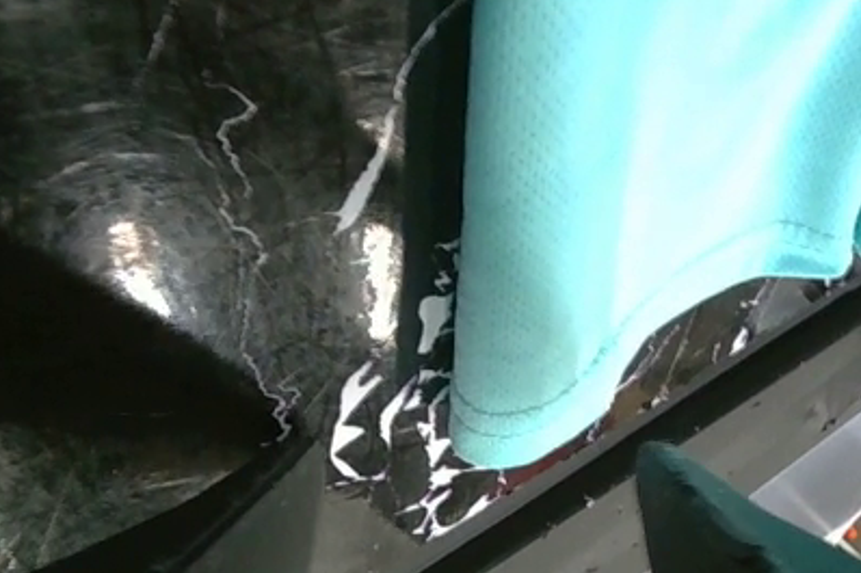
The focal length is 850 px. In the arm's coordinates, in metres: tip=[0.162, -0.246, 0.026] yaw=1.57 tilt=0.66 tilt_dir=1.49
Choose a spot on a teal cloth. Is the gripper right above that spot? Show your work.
Teal cloth: pixel (756, 40)
Going straight down, the gripper lands at: (409, 387)
Gap right in the picture: about 0.068 m
Gap up in the picture: about 0.051 m
Picture right, in the arm's axes = (cos(yaw), sin(yaw)) = (cos(1.57), sin(1.57)) = (0.001, 1.000)
Picture up, in the arm's axes = (-sin(yaw), cos(yaw)) = (-1.000, 0.001)
Move = gap right * picture right + gap up * picture up = 0.068 * (0.001, 1.000) + 0.051 * (-1.000, 0.001) = (-0.051, 0.068) m
Goal = tip + move = (0.162, -0.246) + (-0.051, 0.068) = (0.111, -0.178) m
Distance to move = sqrt((-0.051)^2 + 0.068^2) = 0.085 m
Lined up (within 0.02 m)? 0.085 >= 0.02, so no
